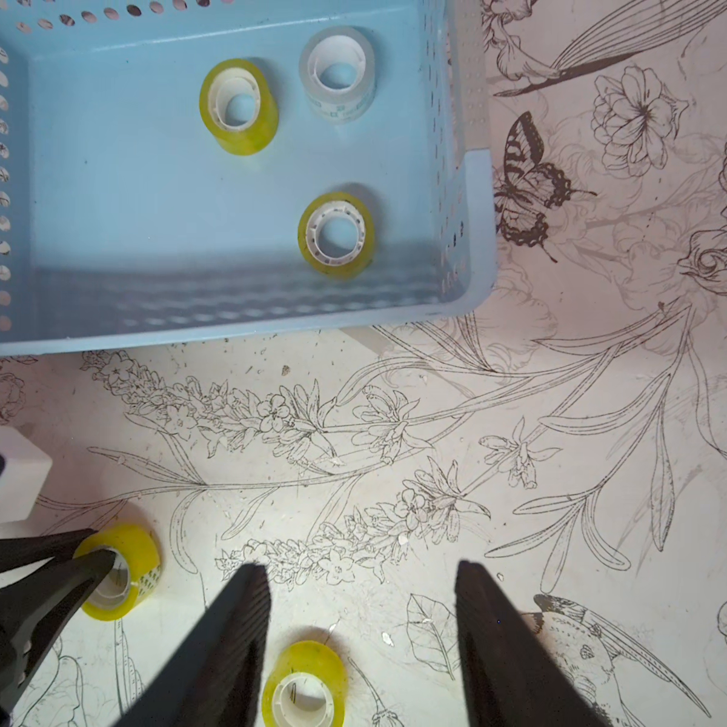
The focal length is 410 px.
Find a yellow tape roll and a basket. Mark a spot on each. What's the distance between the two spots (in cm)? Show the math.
Yellow tape roll: pixel (235, 77), depth ≈ 25.4 cm
Basket: pixel (122, 235), depth ≈ 27.2 cm
Difference in the image plane ≈ 11.9 cm
Depth difference = 27.2 - 25.4 = 1.8 cm
Distance = √(difference in the image plane² + depth difference²) = √(11.9² + 1.8²) = 12.0 cm
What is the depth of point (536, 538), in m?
0.24
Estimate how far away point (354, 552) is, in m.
0.25
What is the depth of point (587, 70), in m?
0.25
